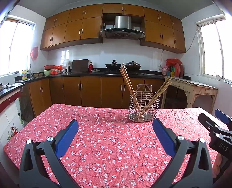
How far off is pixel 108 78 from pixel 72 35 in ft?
4.040

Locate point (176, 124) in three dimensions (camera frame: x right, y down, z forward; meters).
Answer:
(0.303, 0.155, 0.356)

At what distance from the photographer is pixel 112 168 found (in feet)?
0.567

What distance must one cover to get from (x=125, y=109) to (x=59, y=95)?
1570mm

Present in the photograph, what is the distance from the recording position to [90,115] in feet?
1.427

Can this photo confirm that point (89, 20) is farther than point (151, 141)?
Yes

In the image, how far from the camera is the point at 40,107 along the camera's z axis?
1206 mm

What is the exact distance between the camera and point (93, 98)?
1.564 meters

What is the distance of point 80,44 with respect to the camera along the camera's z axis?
1.798 metres

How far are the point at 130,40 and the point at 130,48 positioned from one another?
0.215m

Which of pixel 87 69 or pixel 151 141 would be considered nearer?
pixel 151 141

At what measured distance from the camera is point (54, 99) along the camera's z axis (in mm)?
1565

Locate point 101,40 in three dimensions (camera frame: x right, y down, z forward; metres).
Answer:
(-0.302, -1.148, 1.650)

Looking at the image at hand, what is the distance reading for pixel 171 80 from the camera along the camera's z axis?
1.193 m

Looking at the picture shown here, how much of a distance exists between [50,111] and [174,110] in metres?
0.796

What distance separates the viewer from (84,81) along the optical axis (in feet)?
4.820

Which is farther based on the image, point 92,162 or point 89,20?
point 89,20
